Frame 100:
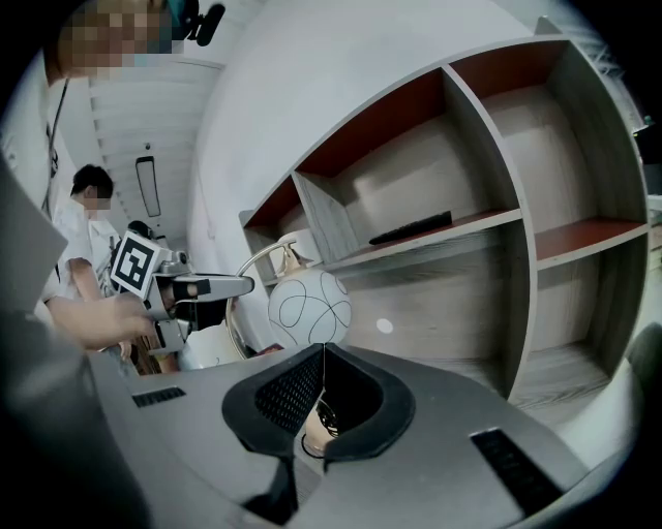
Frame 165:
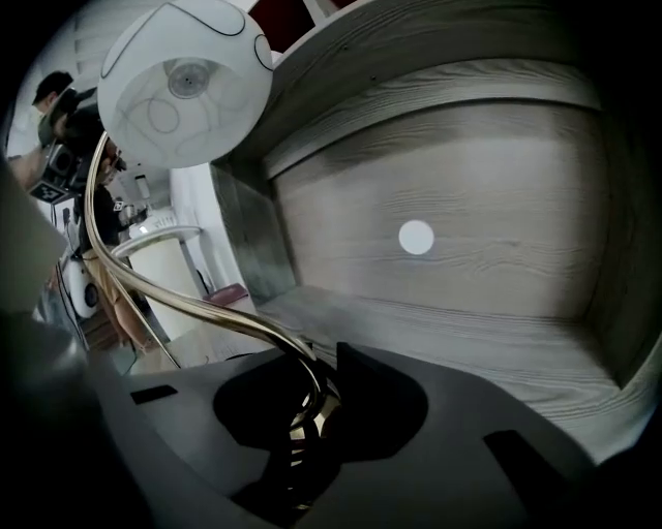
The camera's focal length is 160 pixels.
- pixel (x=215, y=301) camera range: 44.7 centimeters
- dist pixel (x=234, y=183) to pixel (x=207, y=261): 135.7 centimeters
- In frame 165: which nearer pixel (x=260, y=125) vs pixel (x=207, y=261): pixel (x=260, y=125)
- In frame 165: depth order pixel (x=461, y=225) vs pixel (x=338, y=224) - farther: pixel (x=338, y=224)
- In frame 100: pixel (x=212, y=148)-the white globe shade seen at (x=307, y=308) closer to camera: the white globe shade seen at (x=307, y=308)
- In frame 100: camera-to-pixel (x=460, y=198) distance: 23.8 centimeters
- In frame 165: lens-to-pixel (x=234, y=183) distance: 29.1 centimeters
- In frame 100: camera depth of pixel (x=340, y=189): 38.7 centimeters
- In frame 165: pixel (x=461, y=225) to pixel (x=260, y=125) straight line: 32.8 centimeters
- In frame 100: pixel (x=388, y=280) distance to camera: 37.7 centimeters
